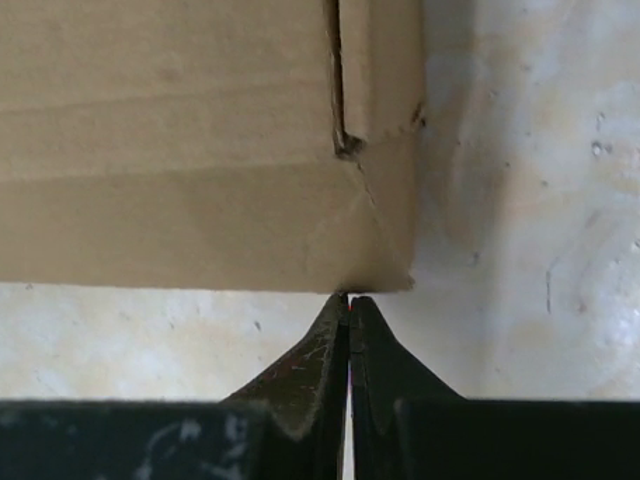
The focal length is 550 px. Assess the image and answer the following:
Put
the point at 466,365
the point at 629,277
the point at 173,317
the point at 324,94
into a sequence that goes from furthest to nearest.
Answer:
the point at 173,317 → the point at 466,365 → the point at 629,277 → the point at 324,94

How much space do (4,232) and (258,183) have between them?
0.264ft

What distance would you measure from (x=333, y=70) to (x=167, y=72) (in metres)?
0.030

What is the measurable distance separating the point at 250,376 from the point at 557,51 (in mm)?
134

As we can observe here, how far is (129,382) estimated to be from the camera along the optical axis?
0.666 ft

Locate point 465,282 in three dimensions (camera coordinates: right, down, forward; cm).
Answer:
(4.1, 1.2, 15.3)

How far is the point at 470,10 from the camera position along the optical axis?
13.6 centimetres

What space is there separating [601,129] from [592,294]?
0.043 metres

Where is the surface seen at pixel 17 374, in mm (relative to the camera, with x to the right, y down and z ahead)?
(-118, 52, 221)

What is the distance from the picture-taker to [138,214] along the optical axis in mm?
123

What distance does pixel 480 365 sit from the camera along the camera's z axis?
156 mm

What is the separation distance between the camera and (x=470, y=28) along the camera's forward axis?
0.137 m

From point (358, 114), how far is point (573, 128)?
0.233ft

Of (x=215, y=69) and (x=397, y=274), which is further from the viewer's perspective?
(x=397, y=274)

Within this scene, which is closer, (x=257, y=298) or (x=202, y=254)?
(x=202, y=254)

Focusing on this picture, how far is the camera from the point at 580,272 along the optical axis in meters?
0.141

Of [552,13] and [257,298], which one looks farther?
[257,298]

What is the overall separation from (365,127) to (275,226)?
35 mm

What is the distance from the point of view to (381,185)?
0.363 ft

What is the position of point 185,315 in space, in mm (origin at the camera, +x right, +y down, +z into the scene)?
(-45, 25, 188)

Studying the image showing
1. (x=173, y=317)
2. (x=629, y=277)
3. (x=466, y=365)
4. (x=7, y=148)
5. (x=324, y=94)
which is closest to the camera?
(x=324, y=94)

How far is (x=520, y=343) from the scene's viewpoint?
15.1cm

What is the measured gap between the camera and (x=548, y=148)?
13.7 centimetres
